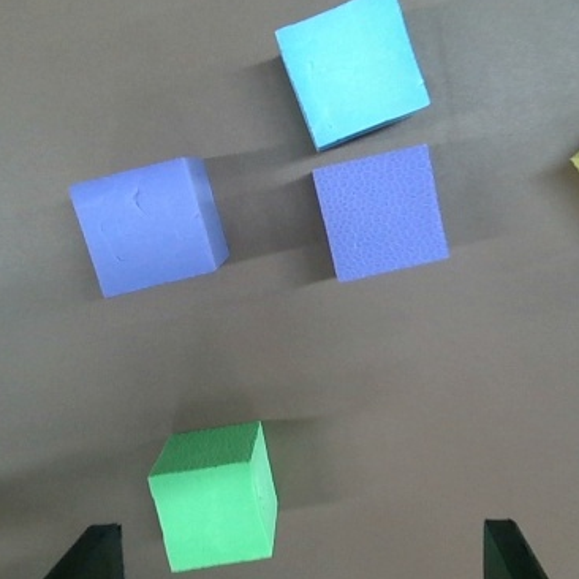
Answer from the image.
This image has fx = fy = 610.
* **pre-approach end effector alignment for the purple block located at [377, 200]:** Right: 1 inch and up: 4 inches.
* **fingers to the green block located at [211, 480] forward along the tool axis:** 7 inches.
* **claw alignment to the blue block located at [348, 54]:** Right: 1 inch and up: 7 inches.
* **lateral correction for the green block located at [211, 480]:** Left.
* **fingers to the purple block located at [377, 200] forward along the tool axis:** 6 inches.
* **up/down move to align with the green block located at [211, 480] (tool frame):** Go 2 inches down.
